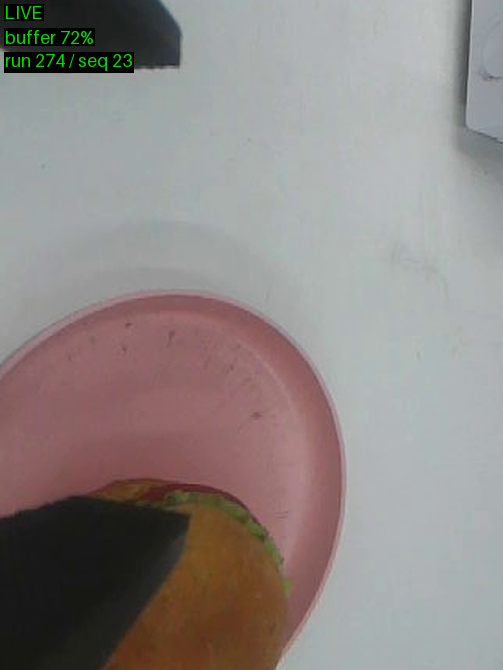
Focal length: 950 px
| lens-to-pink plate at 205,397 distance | 42 cm |
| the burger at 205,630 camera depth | 31 cm |
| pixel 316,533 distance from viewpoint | 44 cm |
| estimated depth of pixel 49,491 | 37 cm |
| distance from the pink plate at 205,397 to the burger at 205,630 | 13 cm |
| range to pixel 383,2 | 49 cm |
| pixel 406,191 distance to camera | 50 cm |
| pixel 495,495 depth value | 55 cm |
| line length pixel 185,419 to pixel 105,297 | 6 cm |
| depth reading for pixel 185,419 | 41 cm |
